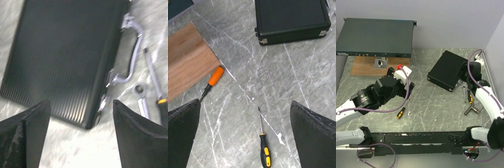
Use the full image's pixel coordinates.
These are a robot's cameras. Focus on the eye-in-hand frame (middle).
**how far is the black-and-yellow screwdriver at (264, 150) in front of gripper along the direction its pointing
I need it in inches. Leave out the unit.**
1.2

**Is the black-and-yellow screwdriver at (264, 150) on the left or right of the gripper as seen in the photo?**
right

